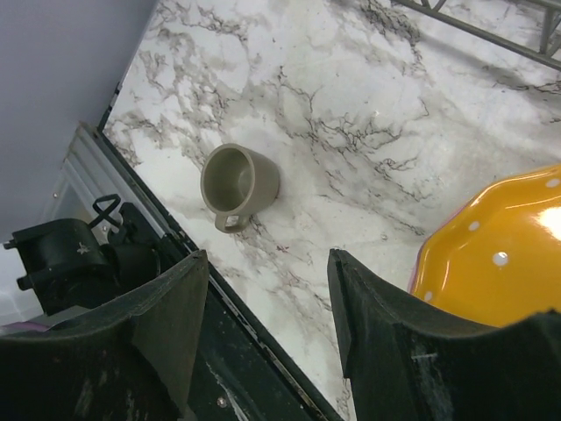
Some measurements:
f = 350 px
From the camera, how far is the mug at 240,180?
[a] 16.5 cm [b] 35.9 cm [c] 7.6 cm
b
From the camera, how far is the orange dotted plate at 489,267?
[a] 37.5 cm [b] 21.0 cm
b
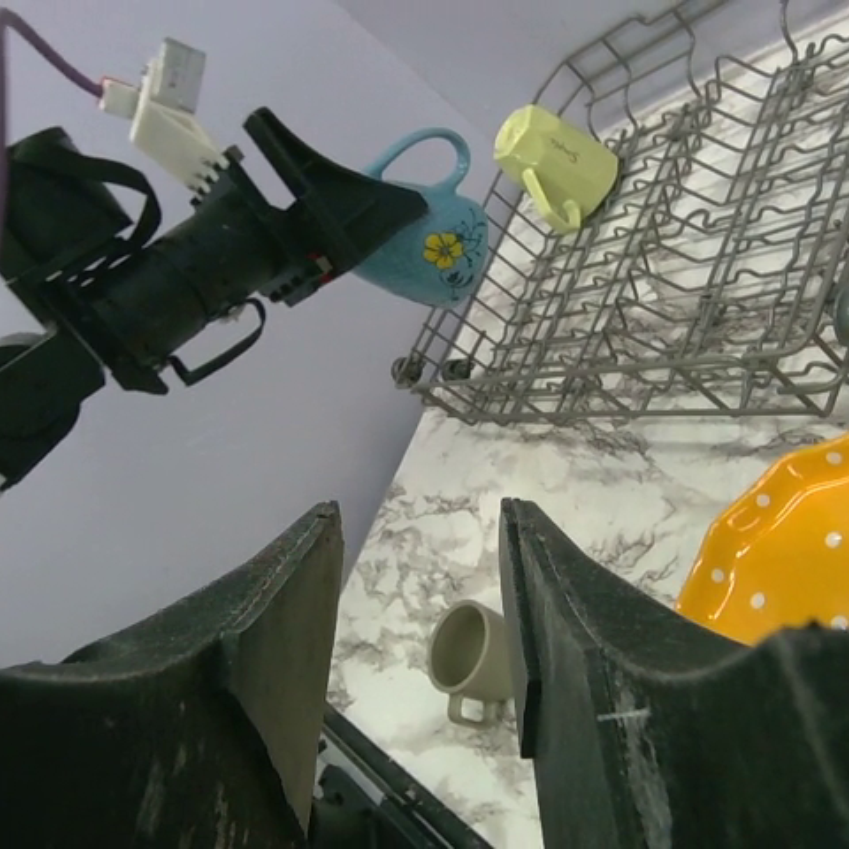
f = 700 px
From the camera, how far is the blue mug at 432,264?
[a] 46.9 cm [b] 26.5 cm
a
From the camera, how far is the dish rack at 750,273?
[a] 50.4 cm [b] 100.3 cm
a
